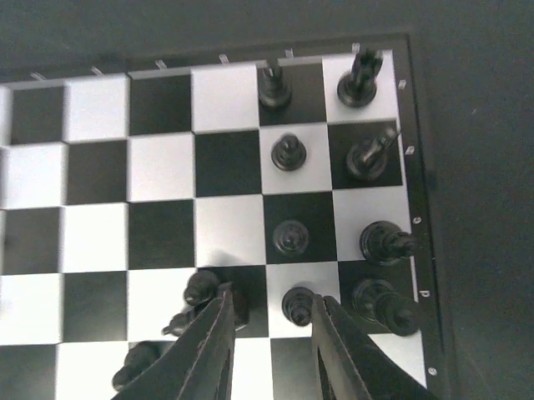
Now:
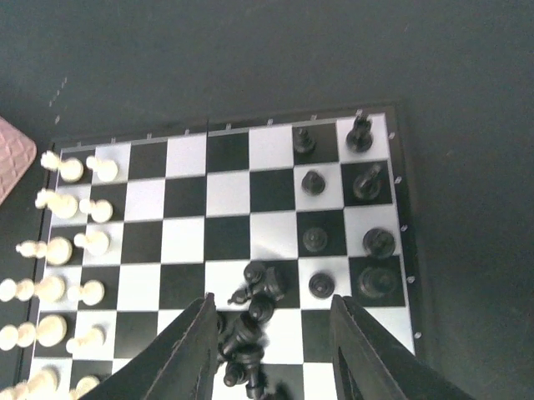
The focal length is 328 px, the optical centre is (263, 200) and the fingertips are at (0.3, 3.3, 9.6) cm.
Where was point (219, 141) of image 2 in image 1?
[146, 87]
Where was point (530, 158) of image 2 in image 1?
out of view
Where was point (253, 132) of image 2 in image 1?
[198, 73]
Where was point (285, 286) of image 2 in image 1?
[247, 306]
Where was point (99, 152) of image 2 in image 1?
out of view
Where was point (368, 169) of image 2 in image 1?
[376, 133]
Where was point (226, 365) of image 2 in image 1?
out of view
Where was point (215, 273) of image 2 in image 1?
[144, 288]
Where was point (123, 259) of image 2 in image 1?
[6, 267]
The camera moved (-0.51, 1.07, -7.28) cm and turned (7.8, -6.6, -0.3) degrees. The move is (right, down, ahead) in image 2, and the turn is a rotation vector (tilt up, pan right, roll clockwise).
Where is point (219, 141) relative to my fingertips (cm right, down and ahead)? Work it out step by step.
In image 1: (146, 87)
Lens distortion: small
Without the rotation = (146, 87) rotated by (-7.8, 6.6, 0.3) degrees = (191, 137)
Parallax in x = 191 - 219 = -28 px
Pixels from centre = 191 - 263 = -72 px
Depth = (focal length * move right - pixels from centre * move ahead) / parallax = (328 * (-0.51) - (-72) * (-7.28)) / (-28) = (-167.28 - 524.16) / (-28) = -691.44 / (-28) = 24.7 cm
Right of the camera = (x - centre x) * depth / focal length = (219 - 263) * 24.7 / 328 = -3.3 cm
Down from the camera = (y - centre y) * depth / focal length = (141 - 200) * 24.7 / 328 = -4.4 cm
Offset = (right, down, depth) - fingertips = (-3.3, -4.4, 24.7) - (0.3, 3.3, 9.6) = (-3.6, -7.7, 15.1) cm
Between the fingers? no
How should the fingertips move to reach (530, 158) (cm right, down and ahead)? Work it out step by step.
In image 1: out of view, so can't triangulate
Depth ~ 21.5 cm
Right of the camera ~ 17.8 cm
Down from the camera ~ -2.8 cm
Offset = (right, down, depth) - fingertips = (17.8, -2.8, 21.5) - (0.3, 3.3, 9.6) = (17.5, -6.1, 11.9) cm
Between the fingers? no
